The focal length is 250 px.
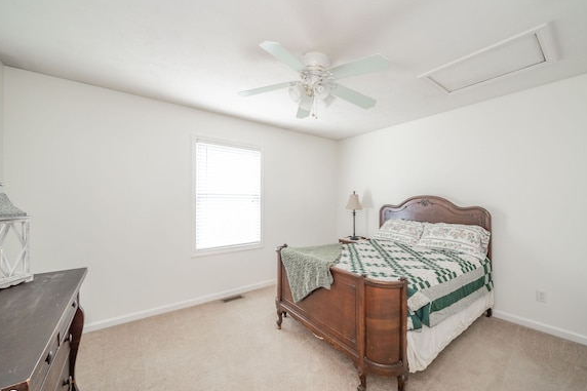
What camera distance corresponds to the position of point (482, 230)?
9.17ft

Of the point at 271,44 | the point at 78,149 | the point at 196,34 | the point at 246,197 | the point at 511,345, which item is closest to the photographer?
the point at 271,44

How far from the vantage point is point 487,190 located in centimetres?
292

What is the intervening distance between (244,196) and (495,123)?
3.34 m

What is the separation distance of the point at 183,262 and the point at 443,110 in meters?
3.91

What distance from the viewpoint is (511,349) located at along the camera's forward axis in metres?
2.17

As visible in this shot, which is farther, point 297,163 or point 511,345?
point 297,163

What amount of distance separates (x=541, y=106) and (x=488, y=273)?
186 cm

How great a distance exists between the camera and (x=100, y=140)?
279 centimetres

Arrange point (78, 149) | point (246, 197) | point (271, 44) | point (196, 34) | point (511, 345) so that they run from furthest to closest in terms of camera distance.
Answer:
point (246, 197)
point (78, 149)
point (511, 345)
point (196, 34)
point (271, 44)

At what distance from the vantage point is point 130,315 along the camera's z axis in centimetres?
287

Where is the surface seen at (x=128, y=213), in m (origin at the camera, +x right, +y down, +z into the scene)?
(-1.83, 0.21, 2.93)

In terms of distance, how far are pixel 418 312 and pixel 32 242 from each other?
11.3 feet

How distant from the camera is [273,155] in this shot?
4072 millimetres

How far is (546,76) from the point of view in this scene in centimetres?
234

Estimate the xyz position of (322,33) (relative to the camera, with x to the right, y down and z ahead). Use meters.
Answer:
(0.21, -1.15, 1.80)

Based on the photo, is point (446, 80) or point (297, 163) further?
point (297, 163)

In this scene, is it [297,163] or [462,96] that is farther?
[297,163]

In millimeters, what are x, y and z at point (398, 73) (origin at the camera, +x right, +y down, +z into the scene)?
(994, -1142, 2341)

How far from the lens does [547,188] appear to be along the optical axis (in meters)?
2.49

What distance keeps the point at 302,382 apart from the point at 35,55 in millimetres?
3402

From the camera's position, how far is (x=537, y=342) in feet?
7.47

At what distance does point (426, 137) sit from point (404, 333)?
282cm
